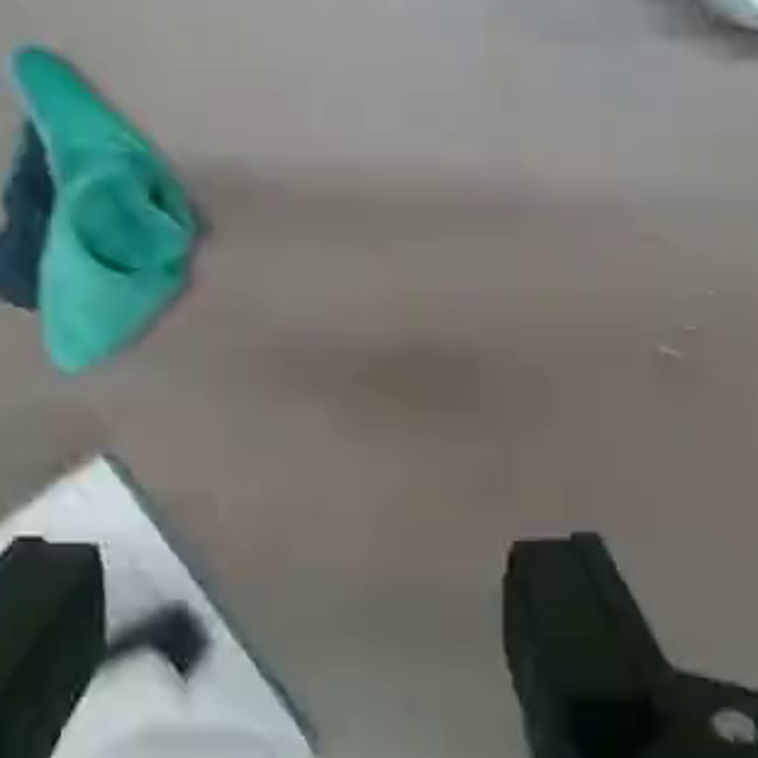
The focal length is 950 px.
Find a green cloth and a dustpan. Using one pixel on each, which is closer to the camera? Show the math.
Green cloth: pixel (123, 223), depth ≈ 44.9 cm
Dustpan: pixel (159, 754), depth ≈ 54.7 cm
Depths: 44.9 < 54.7
Closer: green cloth
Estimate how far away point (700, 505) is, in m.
0.50
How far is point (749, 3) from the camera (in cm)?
38.7
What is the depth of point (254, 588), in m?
0.52
